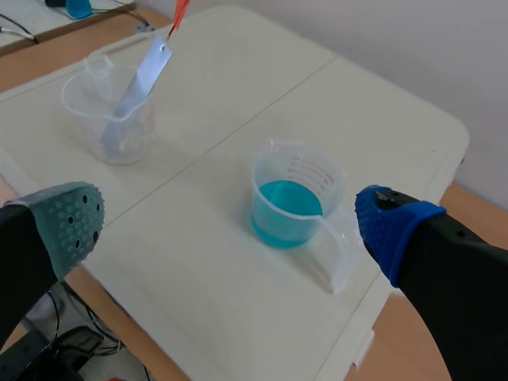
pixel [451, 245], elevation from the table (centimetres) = 26
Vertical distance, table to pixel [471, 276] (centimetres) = 26
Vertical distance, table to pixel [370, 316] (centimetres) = 0
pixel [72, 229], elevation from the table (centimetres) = 23
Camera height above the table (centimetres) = 32
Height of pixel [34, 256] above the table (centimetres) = 23
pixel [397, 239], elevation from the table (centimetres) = 24
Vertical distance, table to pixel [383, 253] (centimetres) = 23
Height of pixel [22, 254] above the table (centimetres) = 23
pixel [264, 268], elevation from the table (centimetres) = 0
